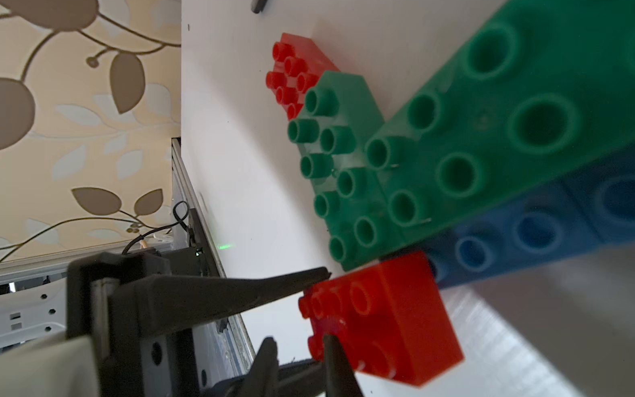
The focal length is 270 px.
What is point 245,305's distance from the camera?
4.73 inches

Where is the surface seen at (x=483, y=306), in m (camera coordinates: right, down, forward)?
(0.058, 0.035, 0.101)

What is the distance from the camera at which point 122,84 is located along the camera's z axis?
0.477 meters

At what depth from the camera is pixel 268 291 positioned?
0.419 ft

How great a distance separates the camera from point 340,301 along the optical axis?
10.2 cm

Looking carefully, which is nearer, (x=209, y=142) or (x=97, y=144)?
(x=209, y=142)

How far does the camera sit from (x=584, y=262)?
80 mm

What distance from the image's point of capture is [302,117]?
13.1cm

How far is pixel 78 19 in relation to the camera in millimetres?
395

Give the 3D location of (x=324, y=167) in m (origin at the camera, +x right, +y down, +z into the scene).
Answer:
(0.002, -0.012, 0.118)

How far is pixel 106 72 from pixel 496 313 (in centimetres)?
61.7

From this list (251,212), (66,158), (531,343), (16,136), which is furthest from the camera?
(66,158)

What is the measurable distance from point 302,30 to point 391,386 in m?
0.185

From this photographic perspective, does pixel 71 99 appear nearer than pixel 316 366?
No

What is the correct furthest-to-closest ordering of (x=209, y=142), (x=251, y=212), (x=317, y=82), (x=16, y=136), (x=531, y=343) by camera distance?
(x=16, y=136) > (x=209, y=142) > (x=251, y=212) > (x=317, y=82) > (x=531, y=343)

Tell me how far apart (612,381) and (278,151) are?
0.176m

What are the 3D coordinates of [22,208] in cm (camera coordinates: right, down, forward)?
(-61.3, 1.9, 50.7)

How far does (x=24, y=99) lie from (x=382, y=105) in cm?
61.3

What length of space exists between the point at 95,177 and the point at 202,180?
0.361 meters

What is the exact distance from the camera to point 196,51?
0.334 m

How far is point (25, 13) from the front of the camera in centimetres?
36.2

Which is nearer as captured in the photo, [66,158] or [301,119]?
[301,119]

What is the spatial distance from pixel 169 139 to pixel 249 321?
465 millimetres
